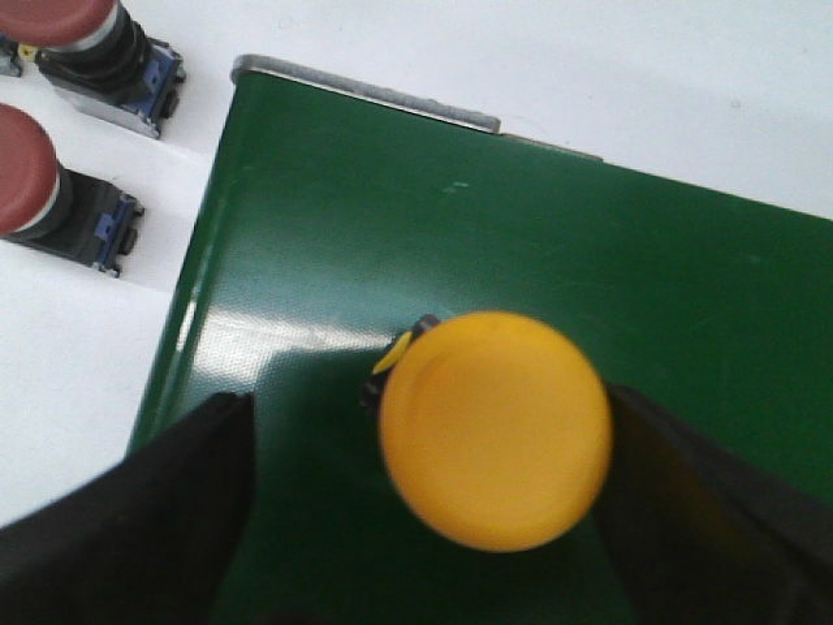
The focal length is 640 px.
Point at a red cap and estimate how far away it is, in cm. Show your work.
Location: (27, 150)
Endpoints: (29, 116), (29, 222)
Apparent span = 222 − 116 = 106 px
Actual span ≈ 2.8 cm
Depth = focal length × actual span / apparent span = 640 × 2.8 / 106 = 16.9 cm
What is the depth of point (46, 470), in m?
0.23
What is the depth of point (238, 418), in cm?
11.0
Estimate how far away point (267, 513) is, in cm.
16.8
